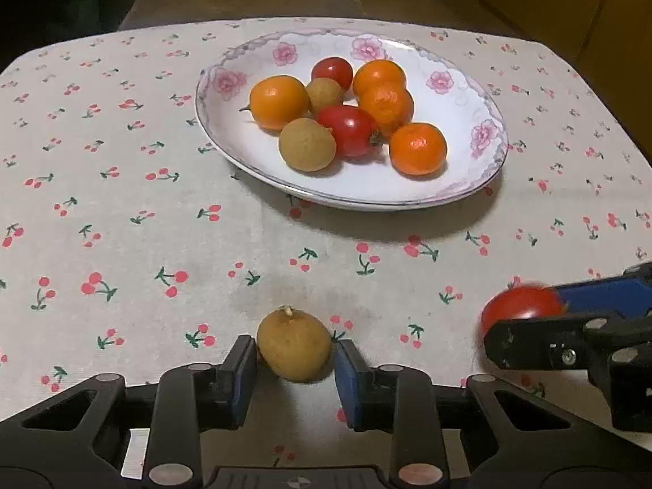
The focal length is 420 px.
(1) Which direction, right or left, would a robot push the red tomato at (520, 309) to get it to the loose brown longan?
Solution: left
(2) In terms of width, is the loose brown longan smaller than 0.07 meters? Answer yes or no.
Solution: yes
